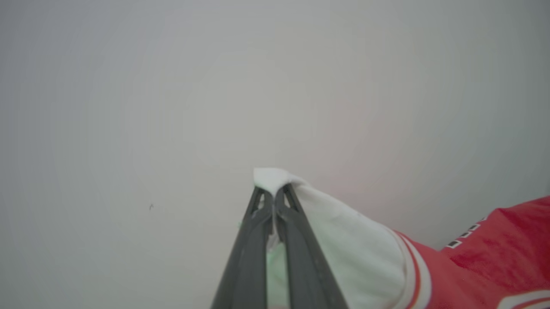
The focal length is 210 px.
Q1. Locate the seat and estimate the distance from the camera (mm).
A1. Not in this picture

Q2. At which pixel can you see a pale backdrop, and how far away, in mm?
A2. column 172, row 86, 302 mm

